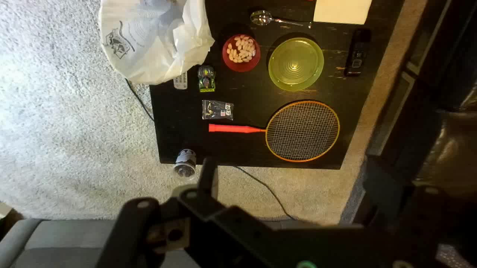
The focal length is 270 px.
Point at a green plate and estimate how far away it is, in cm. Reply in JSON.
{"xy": [296, 63], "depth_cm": 92.7}
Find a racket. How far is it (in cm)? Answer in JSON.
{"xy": [303, 131], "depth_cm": 109.1}
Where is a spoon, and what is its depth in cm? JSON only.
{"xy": [262, 17], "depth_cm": 84.0}
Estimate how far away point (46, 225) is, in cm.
164.4
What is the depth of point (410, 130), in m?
1.23
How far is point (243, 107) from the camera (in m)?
1.02
